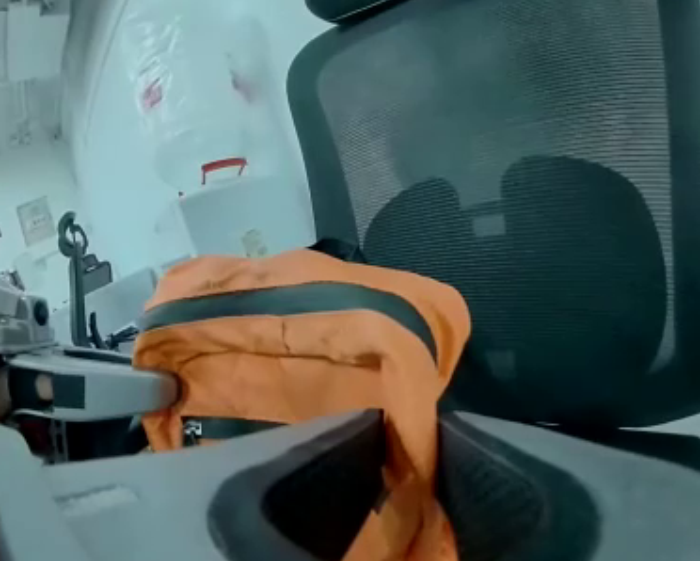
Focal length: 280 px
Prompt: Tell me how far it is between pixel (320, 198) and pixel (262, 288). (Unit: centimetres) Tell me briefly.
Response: Approximately 27.3 cm.

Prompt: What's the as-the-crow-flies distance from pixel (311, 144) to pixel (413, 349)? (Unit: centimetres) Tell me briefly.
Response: My estimate is 38.4 cm.

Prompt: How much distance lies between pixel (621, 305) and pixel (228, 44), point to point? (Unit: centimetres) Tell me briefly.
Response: Roughly 88.3 cm in a straight line.

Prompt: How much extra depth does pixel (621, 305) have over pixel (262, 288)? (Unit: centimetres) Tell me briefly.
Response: About 2.8 cm.

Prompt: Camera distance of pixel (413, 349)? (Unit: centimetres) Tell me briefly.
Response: Around 10.6 cm.

